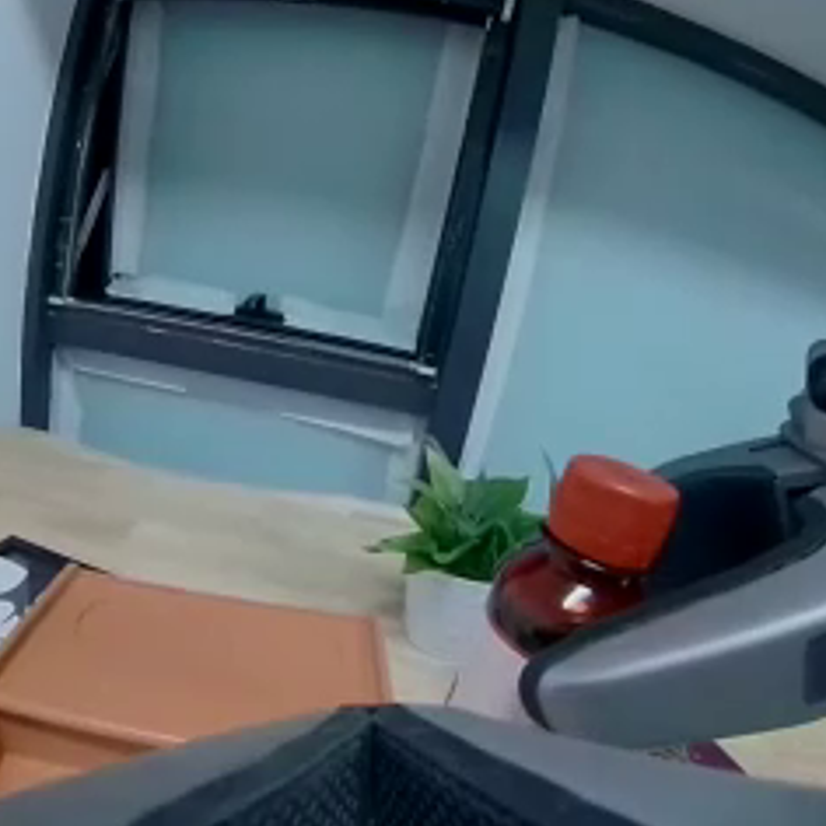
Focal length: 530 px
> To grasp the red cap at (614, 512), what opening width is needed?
30 mm
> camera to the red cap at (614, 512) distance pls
119 mm
